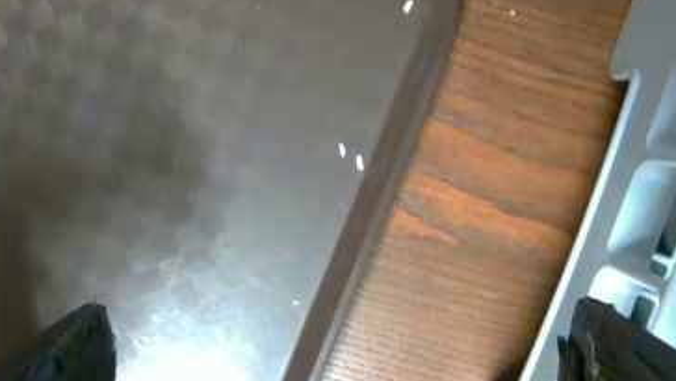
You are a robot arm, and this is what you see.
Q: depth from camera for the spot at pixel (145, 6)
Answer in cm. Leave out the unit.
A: 27.6
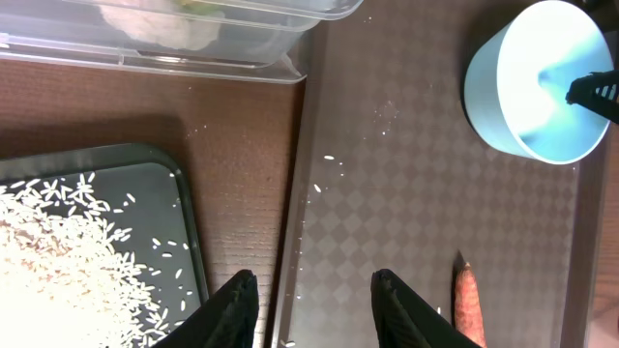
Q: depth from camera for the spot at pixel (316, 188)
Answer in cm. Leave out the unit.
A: 22.7
